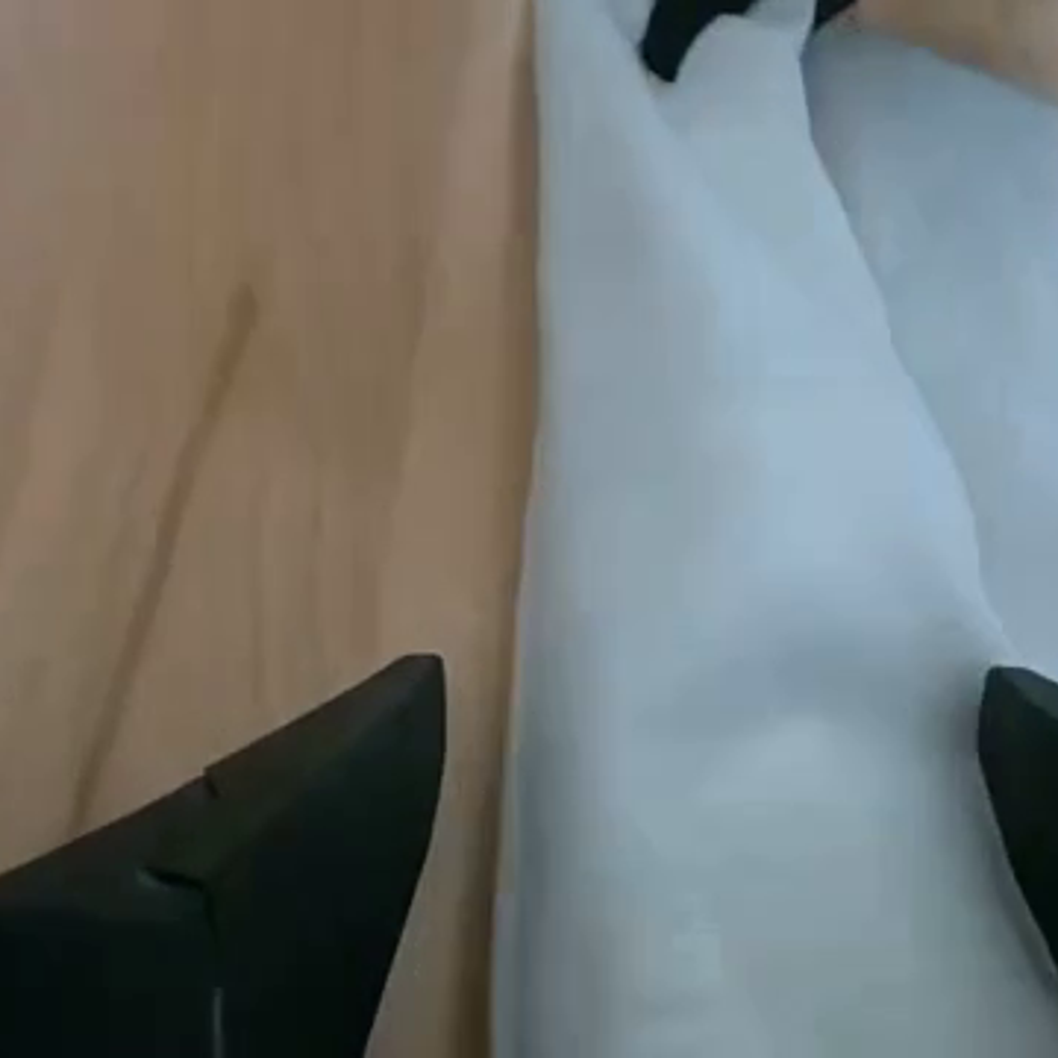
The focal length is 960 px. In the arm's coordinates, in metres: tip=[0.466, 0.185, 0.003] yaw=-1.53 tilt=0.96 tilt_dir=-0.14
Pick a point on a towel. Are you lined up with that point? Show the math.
Towel: at (803, 589)
Where the gripper would land if lowered vertically: (720, 701)
Error right in the picture ≈ 0.011 m
Error up in the picture ≈ 0.015 m
Picture right, in the arm's axes = (cos(yaw), sin(yaw)) = (cos(-1.53), sin(-1.53)) = (0.041, -0.999)
Picture up, in the arm's axes = (-sin(yaw), cos(yaw)) = (0.999, 0.041)
Move = error right × picture right + error up × picture up = 0.011 × (0.041, -0.999) + 0.015 × (0.999, 0.041) = (0.015, -0.010) m
New position = tip + move = (0.466, 0.185) + (0.015, -0.010) = (0.481, 0.175) m
Distance to move = √(0.015² + (-0.010)²) = 0.018 m
Lined up (within 0.02 m)? 0.018 < 0.02, so yes
